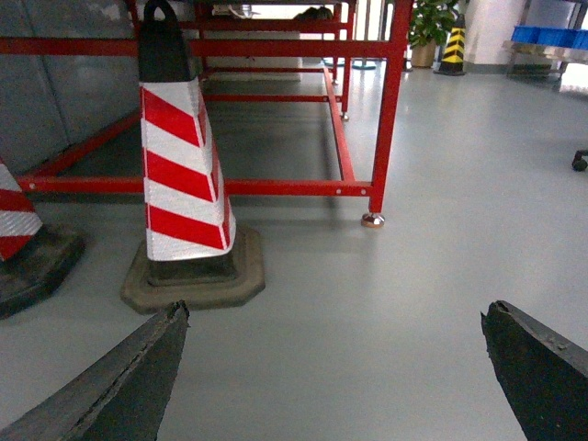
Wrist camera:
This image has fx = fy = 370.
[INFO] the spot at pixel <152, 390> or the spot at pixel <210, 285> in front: The spot at pixel <152, 390>.
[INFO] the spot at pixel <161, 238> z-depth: 89 cm.
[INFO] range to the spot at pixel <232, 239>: 98 cm.
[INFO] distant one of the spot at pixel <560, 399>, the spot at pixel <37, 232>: The spot at pixel <37, 232>.
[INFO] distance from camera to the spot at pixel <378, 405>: 70 cm.
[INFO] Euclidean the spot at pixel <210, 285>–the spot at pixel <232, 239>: 13 cm.
